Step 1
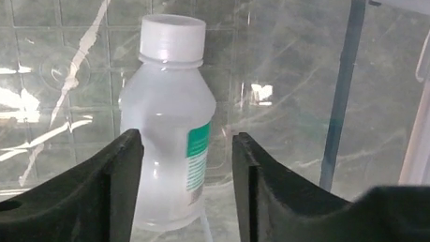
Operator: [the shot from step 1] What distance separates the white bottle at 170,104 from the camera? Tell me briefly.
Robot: 15.3 cm, roughly.
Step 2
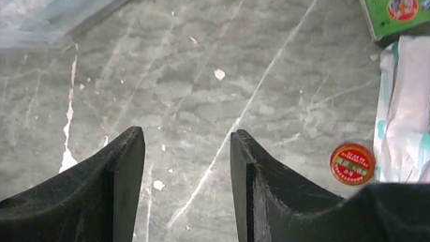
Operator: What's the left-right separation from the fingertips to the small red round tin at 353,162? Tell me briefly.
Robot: Something like 9.6 cm to the right.
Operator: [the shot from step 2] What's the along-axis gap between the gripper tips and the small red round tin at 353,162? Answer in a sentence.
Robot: It's 2.8 cm.
